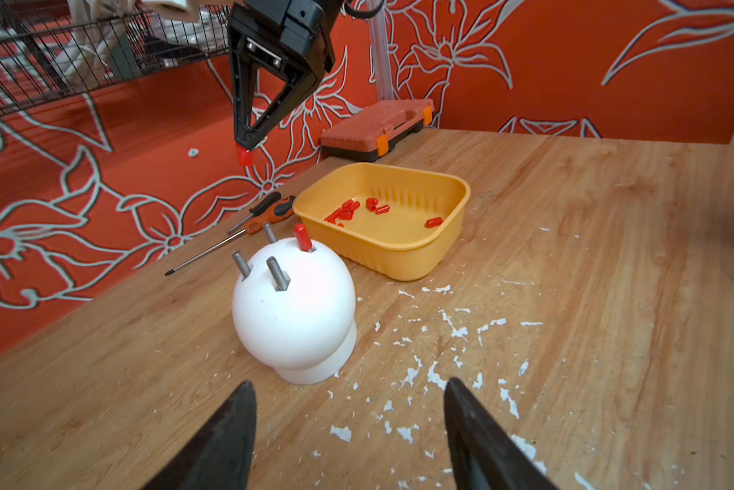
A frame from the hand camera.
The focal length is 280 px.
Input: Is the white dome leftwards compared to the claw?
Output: yes
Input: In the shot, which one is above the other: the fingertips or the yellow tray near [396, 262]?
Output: the yellow tray near [396, 262]
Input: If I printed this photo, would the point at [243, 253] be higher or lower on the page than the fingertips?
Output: higher
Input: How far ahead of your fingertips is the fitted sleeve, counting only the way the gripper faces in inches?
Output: 6.1 inches
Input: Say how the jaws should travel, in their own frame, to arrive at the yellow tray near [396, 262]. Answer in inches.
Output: 2.3 inches right; 3.3 inches down; 8.4 inches forward
